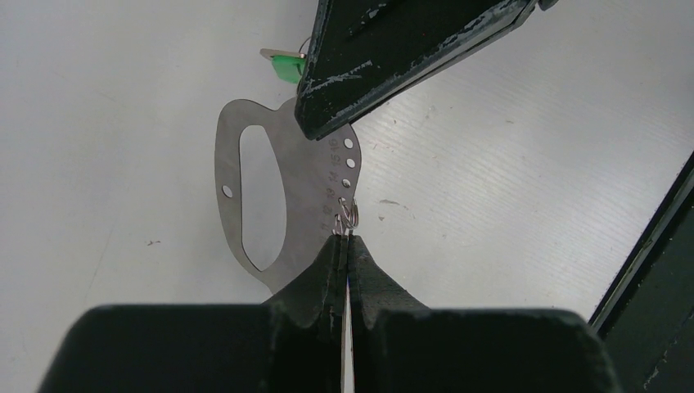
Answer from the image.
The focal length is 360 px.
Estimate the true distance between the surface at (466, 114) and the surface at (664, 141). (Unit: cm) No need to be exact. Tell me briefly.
approx 19 cm
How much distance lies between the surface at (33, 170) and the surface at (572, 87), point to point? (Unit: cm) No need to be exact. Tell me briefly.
The distance is about 47 cm.
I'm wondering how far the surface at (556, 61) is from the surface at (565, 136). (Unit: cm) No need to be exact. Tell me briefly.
Just about 6 cm.
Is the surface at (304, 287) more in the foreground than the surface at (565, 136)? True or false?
True.
